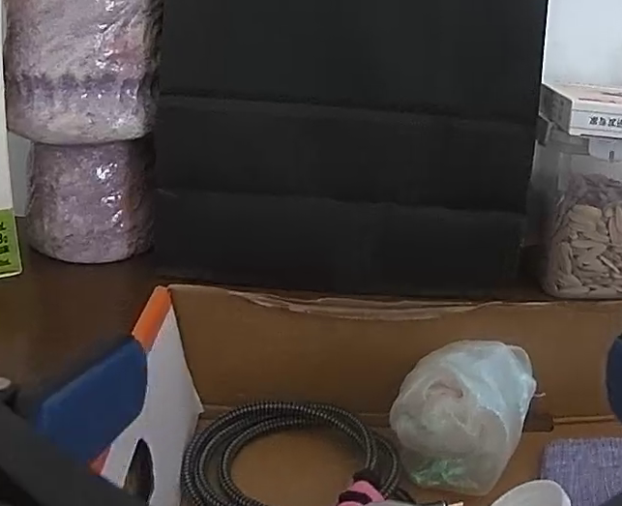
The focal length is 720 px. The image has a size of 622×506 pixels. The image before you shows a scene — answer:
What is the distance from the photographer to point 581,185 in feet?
1.507

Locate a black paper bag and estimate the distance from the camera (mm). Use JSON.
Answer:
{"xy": [354, 39], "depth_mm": 445}

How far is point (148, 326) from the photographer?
0.287 metres

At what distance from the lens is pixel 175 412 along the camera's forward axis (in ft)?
0.991

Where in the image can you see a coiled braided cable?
(277, 469)

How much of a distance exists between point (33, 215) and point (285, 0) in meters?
0.246

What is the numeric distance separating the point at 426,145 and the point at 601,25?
20.8cm

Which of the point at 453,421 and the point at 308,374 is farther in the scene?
the point at 308,374

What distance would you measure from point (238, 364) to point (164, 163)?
0.643ft

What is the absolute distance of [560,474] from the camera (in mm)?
292

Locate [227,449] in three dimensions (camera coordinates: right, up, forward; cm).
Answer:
(-3.8, -8.8, 31.2)

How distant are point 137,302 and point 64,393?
361 millimetres

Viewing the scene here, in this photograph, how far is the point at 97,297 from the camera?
46.5cm

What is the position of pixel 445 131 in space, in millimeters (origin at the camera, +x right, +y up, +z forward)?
(87, 78, 457)

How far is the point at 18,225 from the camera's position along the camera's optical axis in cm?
55.1

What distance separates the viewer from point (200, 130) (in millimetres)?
472

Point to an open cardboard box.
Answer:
(480,339)

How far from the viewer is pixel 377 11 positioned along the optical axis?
1.436ft

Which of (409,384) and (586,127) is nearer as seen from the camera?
(409,384)

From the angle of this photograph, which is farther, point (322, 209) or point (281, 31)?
point (322, 209)
